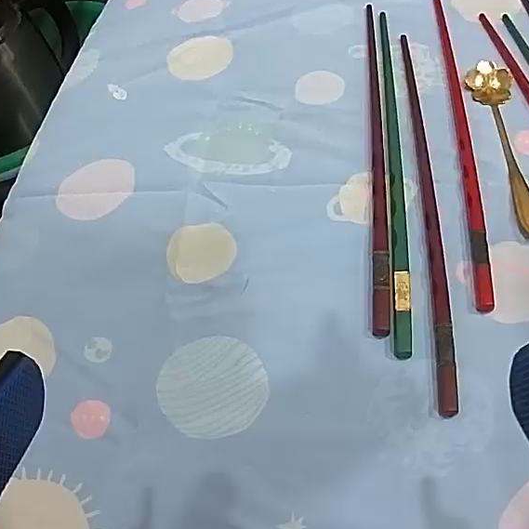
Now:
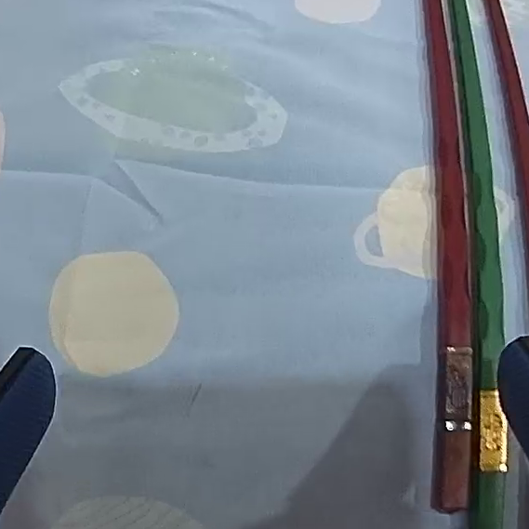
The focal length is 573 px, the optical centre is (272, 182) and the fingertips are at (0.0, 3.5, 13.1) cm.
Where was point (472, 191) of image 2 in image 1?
[391, 182]
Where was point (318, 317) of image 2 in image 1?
[309, 244]
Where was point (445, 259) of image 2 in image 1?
[375, 214]
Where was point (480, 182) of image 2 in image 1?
[395, 178]
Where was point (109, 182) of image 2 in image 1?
[197, 192]
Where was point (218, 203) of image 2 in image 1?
[256, 197]
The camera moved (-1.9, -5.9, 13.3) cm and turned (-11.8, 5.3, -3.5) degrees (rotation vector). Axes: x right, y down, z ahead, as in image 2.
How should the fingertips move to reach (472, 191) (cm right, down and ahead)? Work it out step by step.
In image 1: (391, 182)
Lens distortion: small
With the camera's turn undone = (391, 182) rotated by (11.8, -5.3, 3.5) degrees = (342, 69)
Shift in x = 342 - 472 = -130 px
Pixels from centre = 342 - 272 = 70 px
Depth = (focal length * move right - pixels from centre * move ahead) / shift = (573 * (-1.9) - 70 * 13.3) / (-130) = (-1088.7 - 931) / (-130) = -2019.7 / (-130) = 15.5 cm
Right of the camera: about 5.7 cm
Down from the camera: about 0.3 cm
From the fingertips = (right, down, depth) - fingertips = (5.7, 0.3, 15.5) - (0.0, 3.5, 13.1) = (5.7, -3.2, 2.4) cm
Would the fingertips close on that exact spot? no
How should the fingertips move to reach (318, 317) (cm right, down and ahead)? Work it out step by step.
In image 1: (309, 244)
Lens distortion: small
With the camera's turn undone = (309, 244) rotated by (11.8, -5.3, 3.5) degrees = (256, 126)
Shift in y = 126 - 317 = -191 px
Pixels from centre = 126 - 182 = -56 px
Depth = (focal length * move down - pixels from centre * move ahead) / shift = (573 * (-5.9) - (-56) * 13.3) / (-191) = (-3380.7 - (-744.8)) / (-191) = -2635.9 / (-191) = 13.8 cm
Right of the camera = (x - centre x) * depth / focal length = (318 - 272) * 13.8 / 573 = 1.1 cm
Down from the camera = (y - centre y) * depth / focal length = (317 - 182) * 13.8 / 573 = 3.3 cm
From the fingertips = (right, down, depth) - fingertips = (1.1, 3.3, 13.8) - (0.0, 3.5, 13.1) = (1.1, -0.2, 0.7) cm
Would the fingertips close on that exact spot? maybe
